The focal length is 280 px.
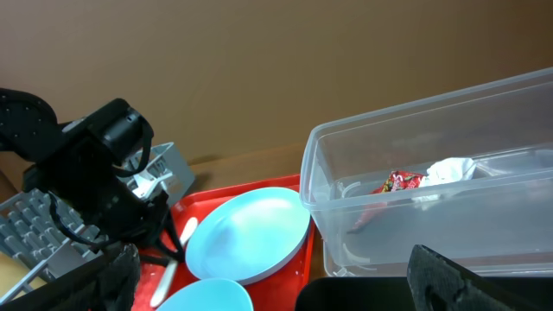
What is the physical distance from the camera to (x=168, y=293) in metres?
0.355

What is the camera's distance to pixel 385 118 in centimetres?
37.3

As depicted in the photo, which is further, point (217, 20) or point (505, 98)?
point (217, 20)

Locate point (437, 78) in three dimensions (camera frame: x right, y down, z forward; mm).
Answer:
(300, -140, 509)

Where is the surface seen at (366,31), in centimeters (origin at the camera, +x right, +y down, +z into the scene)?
(16.7, -22.1, 50.1)

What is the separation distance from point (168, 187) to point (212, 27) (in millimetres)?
336

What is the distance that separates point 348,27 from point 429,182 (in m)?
0.321

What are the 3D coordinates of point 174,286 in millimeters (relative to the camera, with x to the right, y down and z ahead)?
(-131, 173, 365)

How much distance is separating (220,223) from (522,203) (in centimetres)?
36.8

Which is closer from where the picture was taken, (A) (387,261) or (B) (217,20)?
(A) (387,261)

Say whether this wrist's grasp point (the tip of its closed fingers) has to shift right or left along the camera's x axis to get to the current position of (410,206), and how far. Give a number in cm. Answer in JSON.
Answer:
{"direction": "right", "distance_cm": 11.4}

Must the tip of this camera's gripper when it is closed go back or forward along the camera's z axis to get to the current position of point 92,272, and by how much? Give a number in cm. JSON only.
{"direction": "back", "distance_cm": 2.3}

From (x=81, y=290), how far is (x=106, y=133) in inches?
11.19

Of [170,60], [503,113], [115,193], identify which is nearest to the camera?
[115,193]

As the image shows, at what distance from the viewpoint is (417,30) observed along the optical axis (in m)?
0.481

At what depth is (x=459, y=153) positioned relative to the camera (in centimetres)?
37.5

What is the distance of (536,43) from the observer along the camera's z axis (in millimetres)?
449

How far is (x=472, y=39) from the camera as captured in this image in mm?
467

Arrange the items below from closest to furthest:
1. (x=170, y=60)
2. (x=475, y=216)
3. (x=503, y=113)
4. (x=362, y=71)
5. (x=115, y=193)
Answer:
(x=475, y=216) → (x=115, y=193) → (x=503, y=113) → (x=362, y=71) → (x=170, y=60)

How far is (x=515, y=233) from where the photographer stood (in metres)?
0.233

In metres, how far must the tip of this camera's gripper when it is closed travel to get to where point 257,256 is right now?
0.281

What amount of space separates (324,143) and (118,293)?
0.337 metres

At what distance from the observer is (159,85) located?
0.661m

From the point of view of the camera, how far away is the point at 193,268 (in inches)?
14.30

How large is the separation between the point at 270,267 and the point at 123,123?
236 millimetres

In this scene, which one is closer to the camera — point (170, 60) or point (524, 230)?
point (524, 230)

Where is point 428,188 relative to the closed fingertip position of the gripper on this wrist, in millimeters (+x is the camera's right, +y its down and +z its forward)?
(121, -8, 124)
